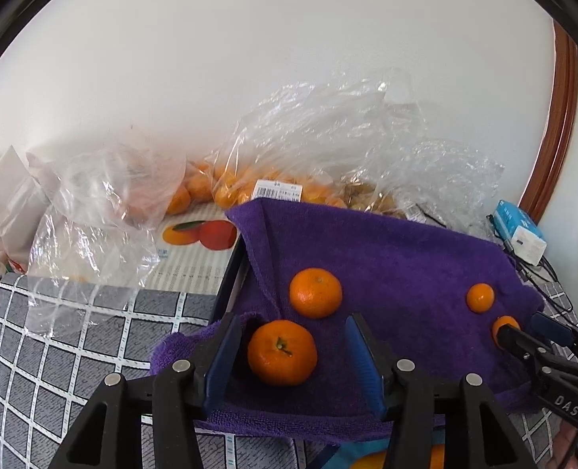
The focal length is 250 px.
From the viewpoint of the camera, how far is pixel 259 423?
0.088 meters

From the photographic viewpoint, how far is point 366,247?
9.94 inches

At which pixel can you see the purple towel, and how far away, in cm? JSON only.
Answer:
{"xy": [396, 259], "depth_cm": 24.8}

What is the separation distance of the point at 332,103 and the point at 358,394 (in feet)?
0.985

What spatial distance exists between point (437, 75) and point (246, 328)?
0.443m

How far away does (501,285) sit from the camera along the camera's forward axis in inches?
8.51

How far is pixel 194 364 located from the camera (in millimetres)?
72

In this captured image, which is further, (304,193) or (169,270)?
(304,193)

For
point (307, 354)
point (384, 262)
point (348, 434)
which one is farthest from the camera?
point (384, 262)

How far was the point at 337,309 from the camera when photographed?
0.186m

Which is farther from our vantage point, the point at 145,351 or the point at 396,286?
the point at 396,286

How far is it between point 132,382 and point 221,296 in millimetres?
92

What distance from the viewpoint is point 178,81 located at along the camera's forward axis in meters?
0.281

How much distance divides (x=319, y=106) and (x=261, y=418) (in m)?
0.312

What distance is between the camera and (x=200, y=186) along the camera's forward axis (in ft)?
0.981

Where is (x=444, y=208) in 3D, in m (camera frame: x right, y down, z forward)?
(0.221, -0.041, 0.298)

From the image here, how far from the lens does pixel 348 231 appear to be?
25.2cm

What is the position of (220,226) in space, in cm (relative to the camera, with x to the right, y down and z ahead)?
(-7.8, -1.0, 27.1)
